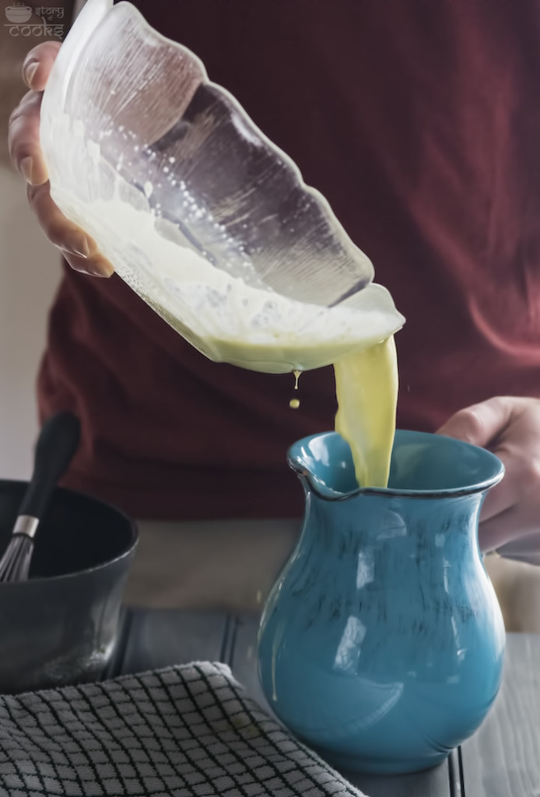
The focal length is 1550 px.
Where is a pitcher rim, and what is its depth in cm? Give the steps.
Location: (394, 491)
Opposite edges: (290, 467), (502, 478)
Size in pixels = √((502 - 290)² + (478 - 467)²) = 212 px
True size ≈ 10.0 cm
Distance from the camera = focal length · true size / size in pixels = 1550 · 10.0 / 212 = 73.1 cm
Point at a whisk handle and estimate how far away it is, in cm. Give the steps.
Location: (50, 461)
Opposite edges: (29, 515), (69, 412)
Size in pixels = √((69 - 29)² + (515 - 412)²) = 110 px
True size ≈ 6.7 cm
Distance from the camera = focal length · true size / size in pixels = 1550 · 6.7 / 110 = 94.4 cm
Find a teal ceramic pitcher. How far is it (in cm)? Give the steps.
Location: (385, 608)
Opposite edges: (369, 770), (405, 431)
Size in pixels = √((405 - 369)² + (770 - 431)²) = 341 px
True size ≈ 16.4 cm
Distance from the camera = focal length · true size / size in pixels = 1550 · 16.4 / 341 = 74.5 cm
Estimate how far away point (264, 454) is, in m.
1.02
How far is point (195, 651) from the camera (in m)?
0.89
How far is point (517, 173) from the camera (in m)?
0.99
